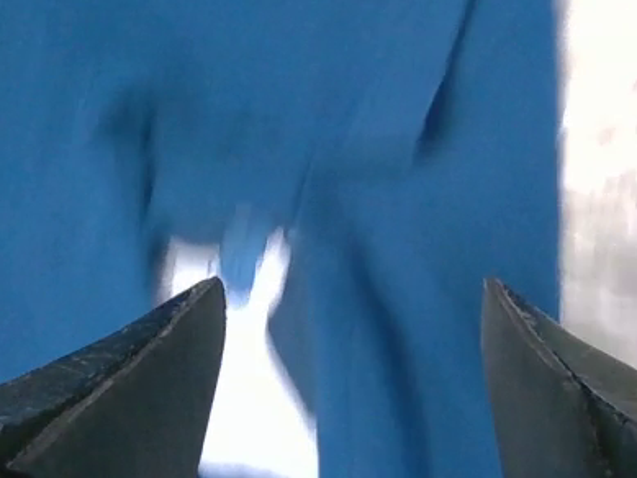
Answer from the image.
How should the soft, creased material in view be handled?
Pinch a fold gently and lift slowly.
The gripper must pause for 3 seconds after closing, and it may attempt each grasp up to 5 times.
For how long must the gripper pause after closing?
The gripper must pause for 3 seconds after closing.
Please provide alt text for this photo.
A blurred close-up shows creased blue material with a white patch between two dark gripper fingers.
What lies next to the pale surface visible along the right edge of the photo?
A blue, fabric-like material lies next to the pale surface.
The blurred t-shirt at x=328, y=72 is how far from the camera? I need it in cm.
Roughly 20.4 centimeters from the viewpoint.
